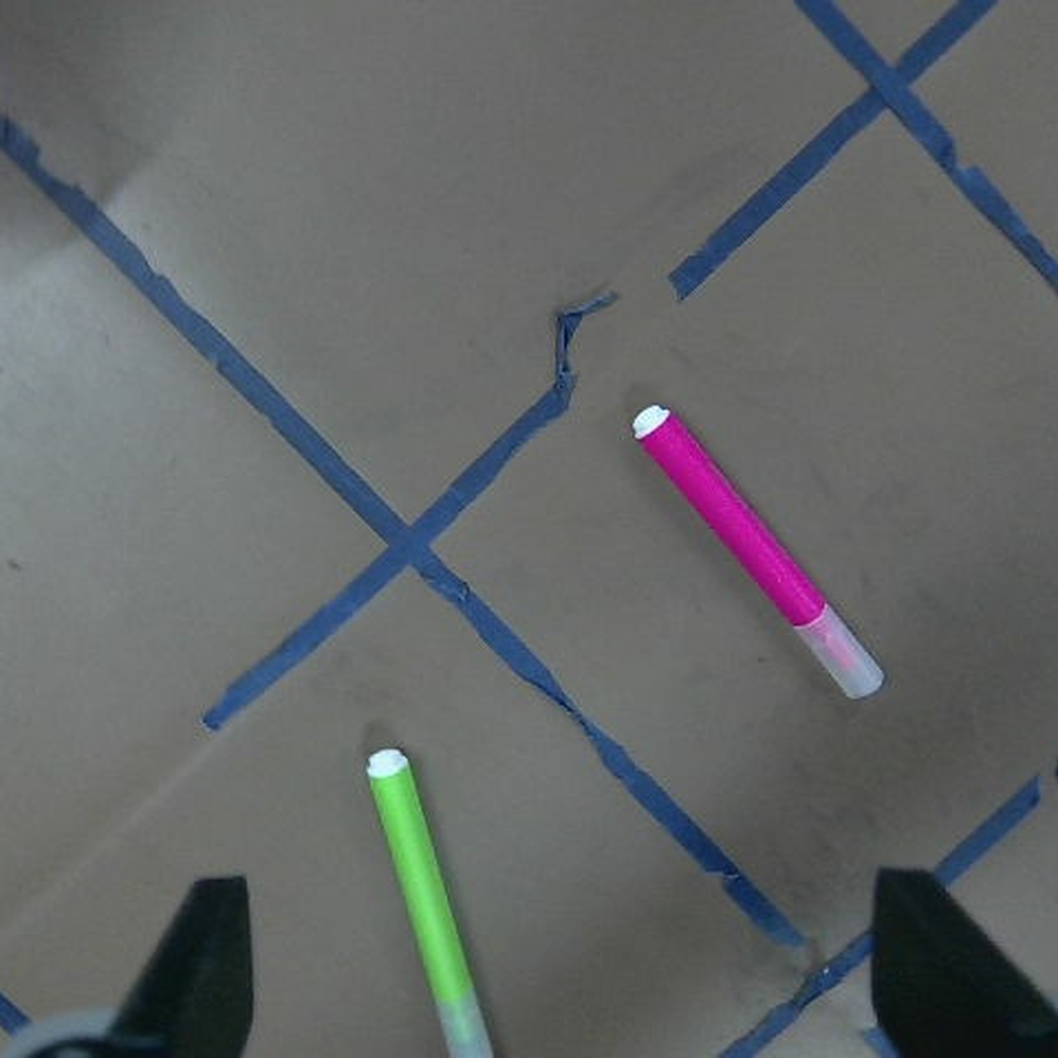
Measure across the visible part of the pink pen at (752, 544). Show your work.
Actual span ≈ 13.4 cm
Edge pixels: (644, 412), (872, 690)
Span in pixels = √((872 - 644)² + (690 - 412)²) = 360 px
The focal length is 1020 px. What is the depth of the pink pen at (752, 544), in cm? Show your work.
Depth = focal length × actual span / span in pixels = 1020 × 13.4 / 360 = 38.0 cm
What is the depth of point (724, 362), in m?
0.37
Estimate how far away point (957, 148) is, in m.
0.37
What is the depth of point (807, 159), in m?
0.37
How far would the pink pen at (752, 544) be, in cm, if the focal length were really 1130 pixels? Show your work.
Depth = focal length × actual span / span in pixels = 1130 × 13.4 / 360 = 42.1 cm
